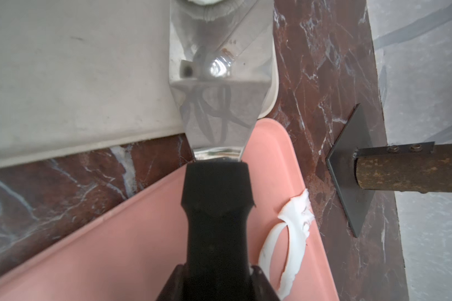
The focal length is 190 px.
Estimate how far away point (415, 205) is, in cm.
41.8
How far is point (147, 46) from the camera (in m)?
0.113
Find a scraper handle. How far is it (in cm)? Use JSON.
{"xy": [218, 202], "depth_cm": 7.7}
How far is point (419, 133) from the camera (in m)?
0.370
